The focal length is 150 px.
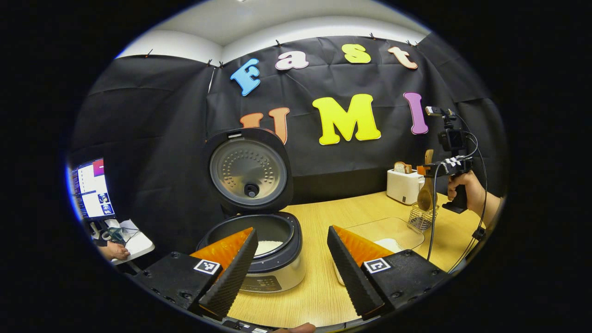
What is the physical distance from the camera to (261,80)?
791 millimetres

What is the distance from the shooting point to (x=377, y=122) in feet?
2.12

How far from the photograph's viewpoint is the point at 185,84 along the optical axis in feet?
2.16

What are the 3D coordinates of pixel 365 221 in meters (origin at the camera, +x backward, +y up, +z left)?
(-0.481, -0.231, -0.268)

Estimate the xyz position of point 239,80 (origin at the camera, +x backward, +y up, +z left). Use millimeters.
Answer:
(-824, 709, 394)

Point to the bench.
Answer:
[323,286]

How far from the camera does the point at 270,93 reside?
79.2 centimetres

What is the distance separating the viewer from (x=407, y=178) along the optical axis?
1.609 ft

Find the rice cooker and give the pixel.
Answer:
(259, 250)

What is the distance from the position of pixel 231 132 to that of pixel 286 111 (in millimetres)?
572

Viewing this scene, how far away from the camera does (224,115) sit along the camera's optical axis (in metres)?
0.85

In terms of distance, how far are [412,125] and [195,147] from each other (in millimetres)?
1307

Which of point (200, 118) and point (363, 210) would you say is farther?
point (200, 118)

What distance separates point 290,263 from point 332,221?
0.41 m

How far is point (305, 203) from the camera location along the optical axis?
823mm

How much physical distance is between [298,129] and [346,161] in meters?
0.32

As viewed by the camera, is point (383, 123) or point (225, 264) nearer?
point (225, 264)

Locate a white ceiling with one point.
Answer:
[278,18]

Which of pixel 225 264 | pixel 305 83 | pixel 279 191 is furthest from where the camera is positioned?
pixel 305 83

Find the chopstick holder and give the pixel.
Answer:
(420, 218)

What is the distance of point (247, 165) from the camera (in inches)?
13.20
